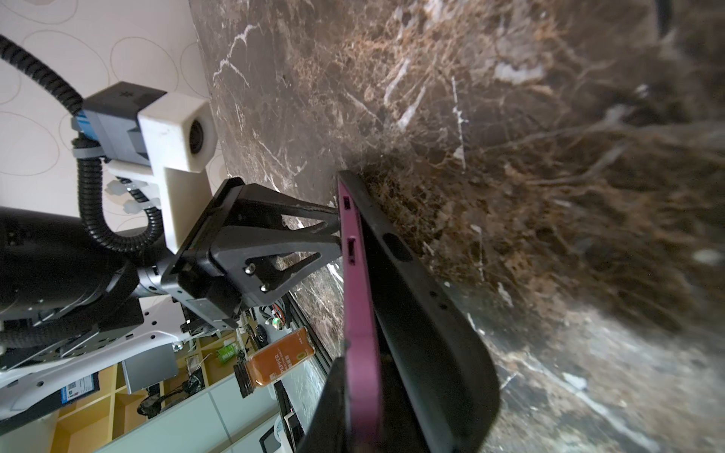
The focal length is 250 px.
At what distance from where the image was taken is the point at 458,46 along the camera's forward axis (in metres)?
0.098

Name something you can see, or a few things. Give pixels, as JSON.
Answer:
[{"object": "black phone case", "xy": [424, 313]}]

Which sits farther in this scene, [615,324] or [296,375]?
[296,375]

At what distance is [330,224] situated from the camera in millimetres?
198

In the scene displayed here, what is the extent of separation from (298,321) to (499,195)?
15.60 inches

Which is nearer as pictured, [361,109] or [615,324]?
[615,324]

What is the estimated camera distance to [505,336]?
0.114 metres

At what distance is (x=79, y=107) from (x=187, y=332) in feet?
1.179

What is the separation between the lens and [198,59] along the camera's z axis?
0.548m

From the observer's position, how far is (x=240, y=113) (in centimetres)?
37.6

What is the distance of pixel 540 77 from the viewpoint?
0.262 feet

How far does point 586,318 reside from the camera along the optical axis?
0.284ft

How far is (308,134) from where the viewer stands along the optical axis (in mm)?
218

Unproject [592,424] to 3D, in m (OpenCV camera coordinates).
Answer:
(0.086, 0.070, 0.094)

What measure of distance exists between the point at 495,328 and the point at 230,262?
15.4cm

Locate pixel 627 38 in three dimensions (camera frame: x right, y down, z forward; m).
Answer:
(0.067, -0.044, 0.064)

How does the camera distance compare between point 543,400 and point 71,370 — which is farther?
point 71,370

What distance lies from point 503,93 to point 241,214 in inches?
7.04
